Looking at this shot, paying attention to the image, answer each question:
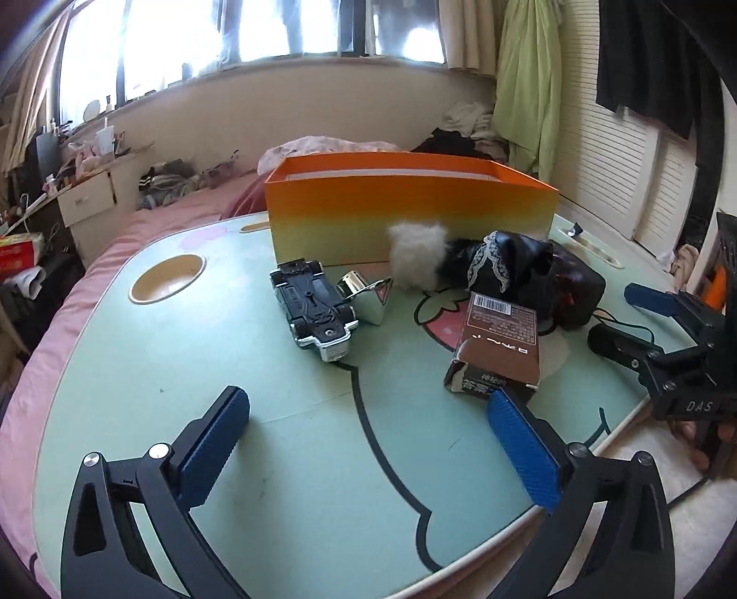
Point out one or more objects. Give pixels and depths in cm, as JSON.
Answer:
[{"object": "toy car", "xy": [316, 311], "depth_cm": 12.9}]

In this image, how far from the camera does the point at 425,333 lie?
15.1 cm

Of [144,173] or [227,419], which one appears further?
[144,173]

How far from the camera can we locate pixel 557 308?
0.147 m

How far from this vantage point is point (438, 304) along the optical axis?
170mm

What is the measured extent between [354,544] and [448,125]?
1.592m

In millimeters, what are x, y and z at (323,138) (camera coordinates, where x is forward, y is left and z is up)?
(693, 123, 484)

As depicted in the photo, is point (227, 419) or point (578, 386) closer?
point (227, 419)

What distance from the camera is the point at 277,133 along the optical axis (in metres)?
1.137

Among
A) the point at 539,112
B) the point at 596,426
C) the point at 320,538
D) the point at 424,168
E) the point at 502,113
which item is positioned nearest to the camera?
the point at 320,538

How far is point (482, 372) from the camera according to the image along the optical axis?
10.7 centimetres

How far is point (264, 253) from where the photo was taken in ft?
0.739

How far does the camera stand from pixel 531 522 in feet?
0.229

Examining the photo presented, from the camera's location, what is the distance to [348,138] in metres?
1.221

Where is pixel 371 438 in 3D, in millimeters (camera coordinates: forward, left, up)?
(103, -2, -51)

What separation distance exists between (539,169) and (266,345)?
125.7 centimetres

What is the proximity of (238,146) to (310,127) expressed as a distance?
1.204 feet

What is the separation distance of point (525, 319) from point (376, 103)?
142.3cm
